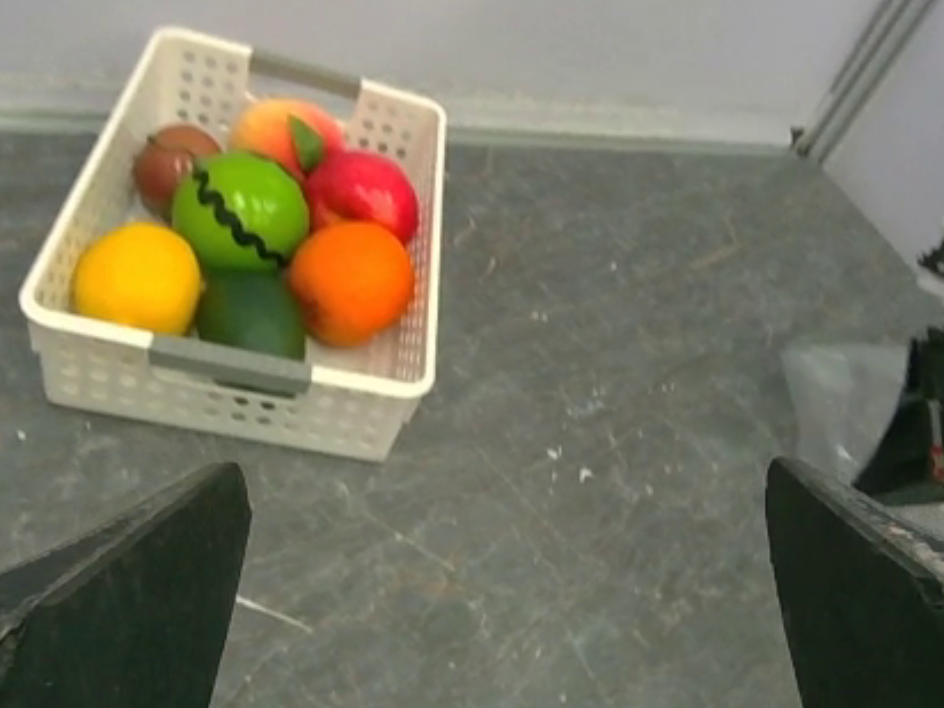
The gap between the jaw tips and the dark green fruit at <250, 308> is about 398 millimeters.
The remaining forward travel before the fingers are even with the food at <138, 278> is 271 millimeters.
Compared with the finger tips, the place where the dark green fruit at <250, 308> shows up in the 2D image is higher.
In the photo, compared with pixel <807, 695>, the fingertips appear higher.
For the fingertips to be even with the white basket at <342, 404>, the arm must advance 214 millimeters.
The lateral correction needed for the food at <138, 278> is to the left.
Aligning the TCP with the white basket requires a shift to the left.
